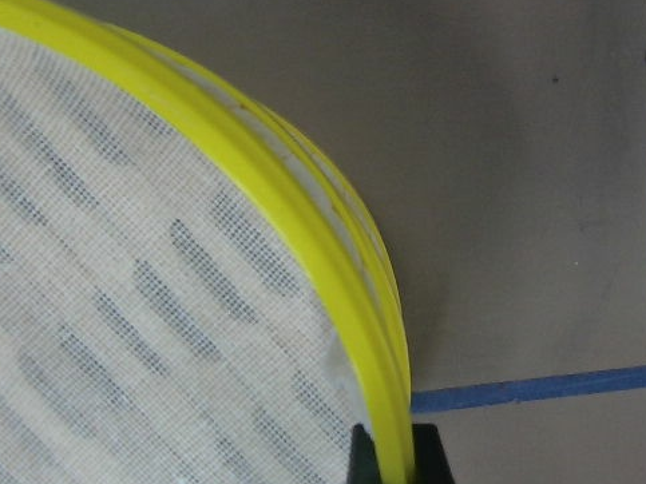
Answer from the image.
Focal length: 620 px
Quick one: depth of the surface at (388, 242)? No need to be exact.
25 centimetres
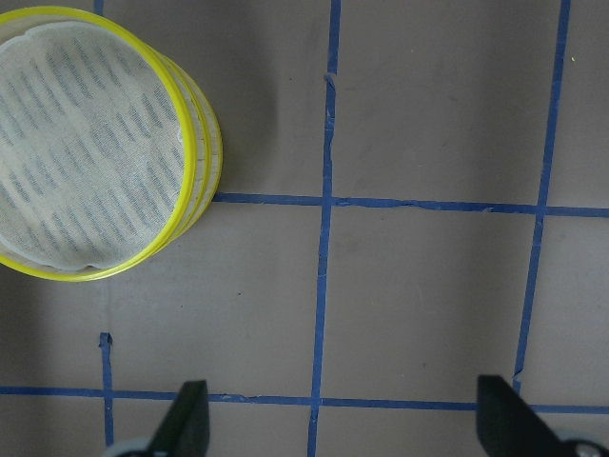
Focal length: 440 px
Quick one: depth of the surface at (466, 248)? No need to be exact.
49 centimetres
